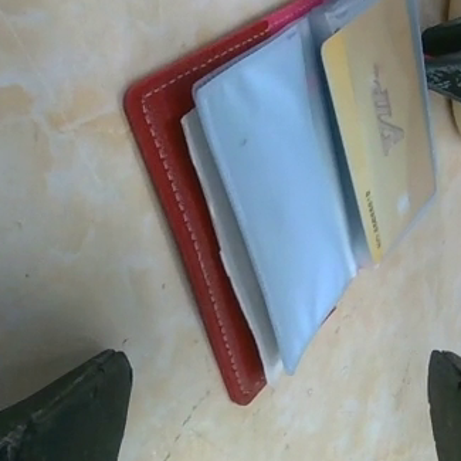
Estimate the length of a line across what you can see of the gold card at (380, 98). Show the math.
True size ≈ 8.2 cm
Endpoints: (361, 15), (409, 224)
Size in the image = √((409 − 361)² + (224 − 15)²) = 214 px
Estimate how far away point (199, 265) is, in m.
0.166
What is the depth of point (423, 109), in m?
0.243
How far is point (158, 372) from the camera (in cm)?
16.6
